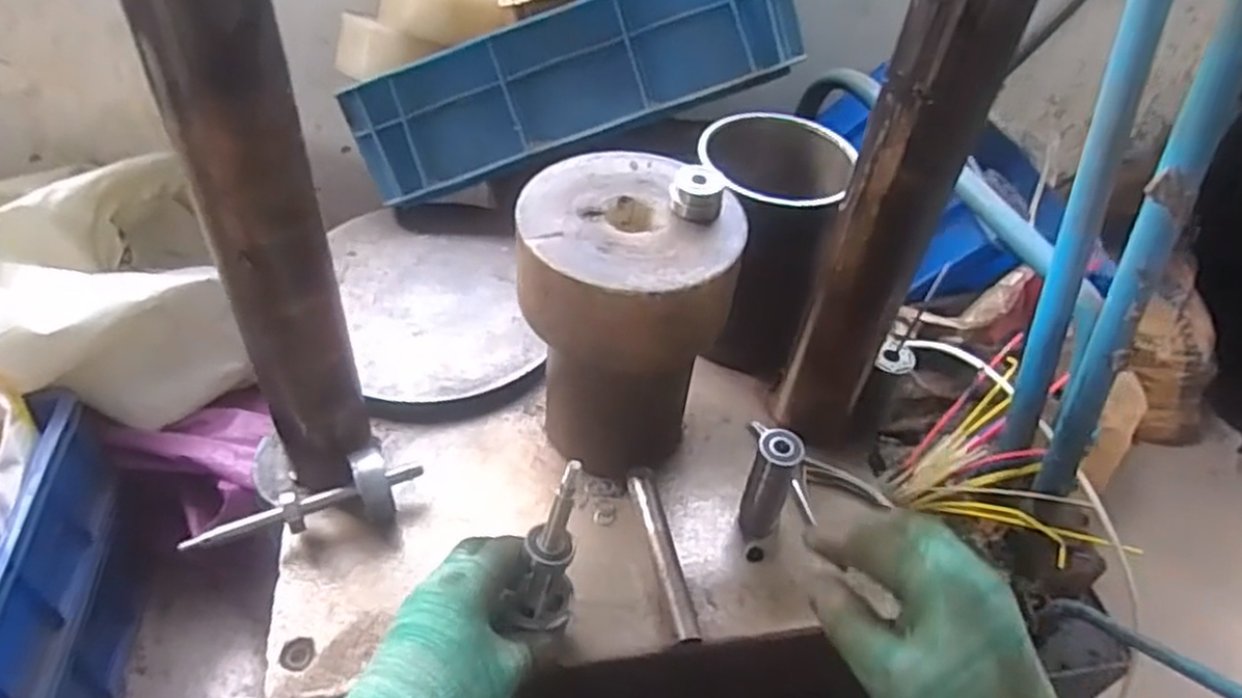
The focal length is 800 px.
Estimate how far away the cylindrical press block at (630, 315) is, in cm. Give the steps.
Endpoints: (618, 150), (618, 481)
Physical size ≈ 24.1 cm
Apparent size = 481 - 150 = 331 px
Distance = focal length · physical size / apparent size = 800 · 24.1 / 331 = 58.2 cm
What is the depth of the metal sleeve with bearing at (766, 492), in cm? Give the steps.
Endpoints: (786, 429), (754, 541)
Physical size ≈ 8.5 cm
Apparent size = √((786 - 754)² + (541 - 429)²) = 116 px
Distance = focal length · physical size / apparent size = 800 · 8.5 / 116 = 58.6 cm
